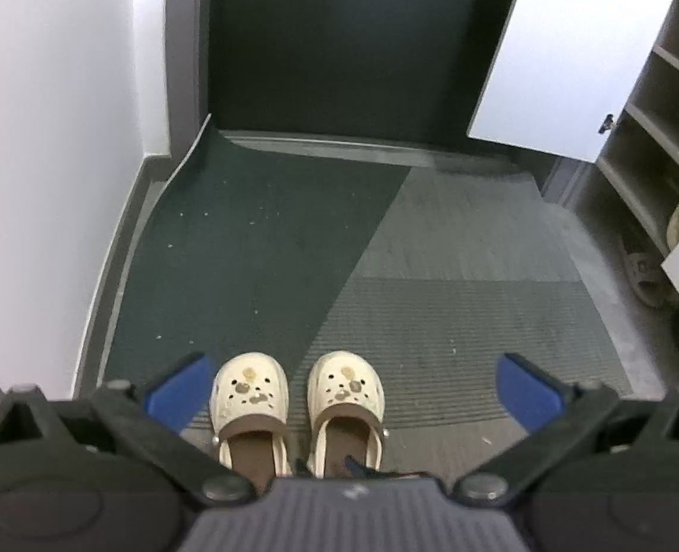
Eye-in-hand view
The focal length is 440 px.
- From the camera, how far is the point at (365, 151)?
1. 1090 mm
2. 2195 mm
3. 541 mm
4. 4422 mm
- 1
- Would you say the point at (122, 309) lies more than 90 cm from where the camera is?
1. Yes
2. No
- 2
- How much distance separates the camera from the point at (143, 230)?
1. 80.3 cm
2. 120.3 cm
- 1
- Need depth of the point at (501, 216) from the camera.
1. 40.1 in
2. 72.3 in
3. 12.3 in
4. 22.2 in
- 1
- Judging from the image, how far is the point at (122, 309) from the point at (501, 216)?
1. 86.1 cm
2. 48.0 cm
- 1
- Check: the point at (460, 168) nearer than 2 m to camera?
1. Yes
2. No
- 1
